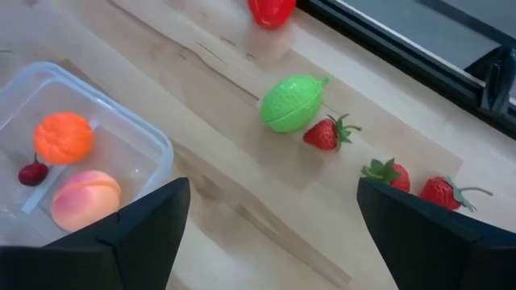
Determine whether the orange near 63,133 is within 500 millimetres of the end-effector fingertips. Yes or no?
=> Yes
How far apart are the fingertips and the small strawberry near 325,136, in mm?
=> 155 millimetres
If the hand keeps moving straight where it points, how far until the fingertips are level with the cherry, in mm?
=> 137 millimetres
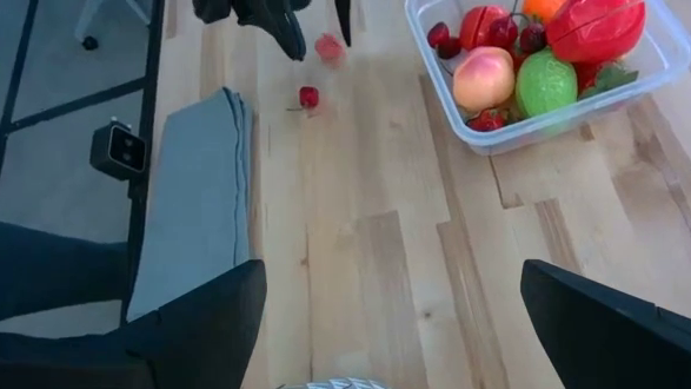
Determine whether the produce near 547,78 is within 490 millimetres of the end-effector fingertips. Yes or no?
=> Yes
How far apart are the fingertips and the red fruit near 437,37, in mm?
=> 316 millimetres
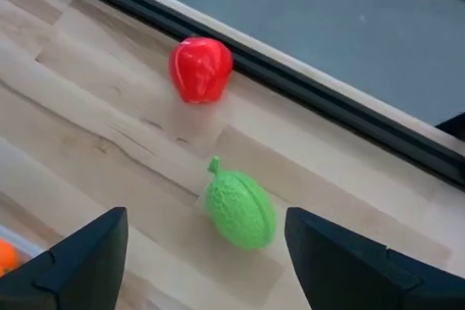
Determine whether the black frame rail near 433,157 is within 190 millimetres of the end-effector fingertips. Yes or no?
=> No
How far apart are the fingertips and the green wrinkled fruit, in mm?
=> 157 millimetres
